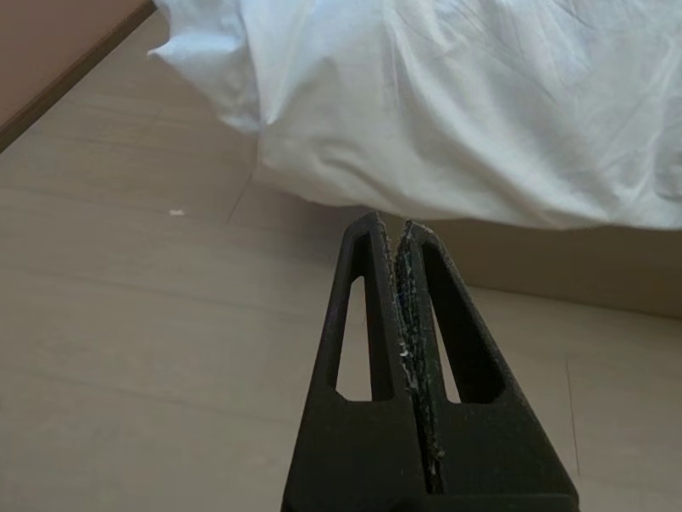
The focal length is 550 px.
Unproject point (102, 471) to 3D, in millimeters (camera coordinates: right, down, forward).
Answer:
(-325, 294, 745)

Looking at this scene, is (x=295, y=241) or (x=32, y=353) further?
(x=295, y=241)

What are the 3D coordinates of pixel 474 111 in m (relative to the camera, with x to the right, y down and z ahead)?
(0.150, -0.162, 0.608)

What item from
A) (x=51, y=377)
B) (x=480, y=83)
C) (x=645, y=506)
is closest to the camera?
(x=480, y=83)

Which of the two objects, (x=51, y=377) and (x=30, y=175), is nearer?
(x=51, y=377)

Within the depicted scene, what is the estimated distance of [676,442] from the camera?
789 millimetres

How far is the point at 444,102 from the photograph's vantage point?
1.985 feet

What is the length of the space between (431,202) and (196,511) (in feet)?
1.638

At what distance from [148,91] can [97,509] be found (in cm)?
109.5

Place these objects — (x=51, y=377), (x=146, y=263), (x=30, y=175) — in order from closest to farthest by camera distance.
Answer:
1. (x=51, y=377)
2. (x=146, y=263)
3. (x=30, y=175)

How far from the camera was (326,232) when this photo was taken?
43.00 inches

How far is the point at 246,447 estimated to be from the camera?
0.776m

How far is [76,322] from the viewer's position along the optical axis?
0.926 metres

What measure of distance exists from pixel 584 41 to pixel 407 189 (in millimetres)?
248

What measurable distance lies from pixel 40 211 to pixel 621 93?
106.6 centimetres

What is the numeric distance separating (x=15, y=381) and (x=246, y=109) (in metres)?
0.564

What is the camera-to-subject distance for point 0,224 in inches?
42.95

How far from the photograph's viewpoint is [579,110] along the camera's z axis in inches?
23.09

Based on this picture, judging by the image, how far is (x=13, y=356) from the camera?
0.877 metres

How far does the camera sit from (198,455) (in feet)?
2.508

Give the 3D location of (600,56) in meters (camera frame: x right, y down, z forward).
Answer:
(0.271, -0.208, 0.560)

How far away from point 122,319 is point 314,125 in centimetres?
51.8

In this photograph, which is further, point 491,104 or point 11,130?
point 11,130
